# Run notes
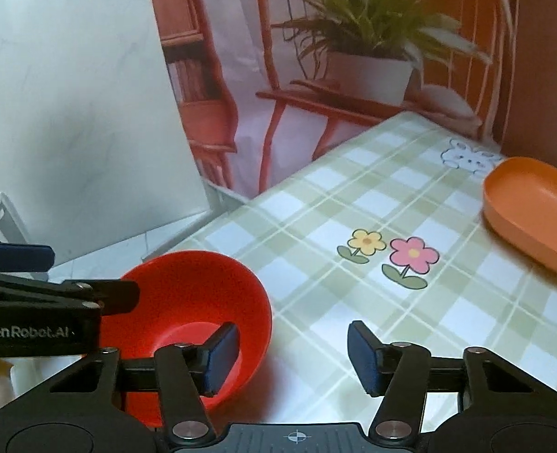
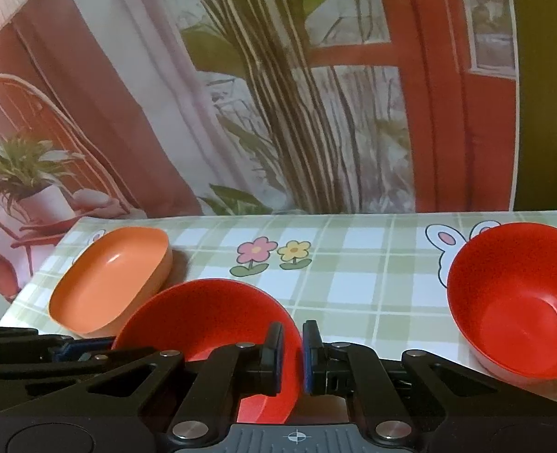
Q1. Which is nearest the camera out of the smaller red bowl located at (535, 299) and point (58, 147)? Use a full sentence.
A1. Comparing the smaller red bowl located at (535, 299) with point (58, 147), the nearer to the camera is the smaller red bowl located at (535, 299).

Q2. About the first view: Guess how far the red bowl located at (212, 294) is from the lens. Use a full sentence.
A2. The distance from the camera to the red bowl located at (212, 294) is 246mm.

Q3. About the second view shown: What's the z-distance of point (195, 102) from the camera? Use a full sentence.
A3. Relative to the camera, point (195, 102) sits at a depth of 354mm.

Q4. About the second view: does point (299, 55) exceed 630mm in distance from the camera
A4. no

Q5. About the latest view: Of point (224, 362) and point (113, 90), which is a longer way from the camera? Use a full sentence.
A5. Between point (224, 362) and point (113, 90), the greater distance from the camera belongs to point (113, 90).

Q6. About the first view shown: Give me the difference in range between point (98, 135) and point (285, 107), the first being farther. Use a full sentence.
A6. From the viewpoint, point (98, 135) is farther than point (285, 107) by approximately 206mm.

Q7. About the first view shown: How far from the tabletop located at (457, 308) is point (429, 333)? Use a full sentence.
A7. The Euclidean distance from point (429, 333) to the tabletop located at (457, 308) measures 33mm.

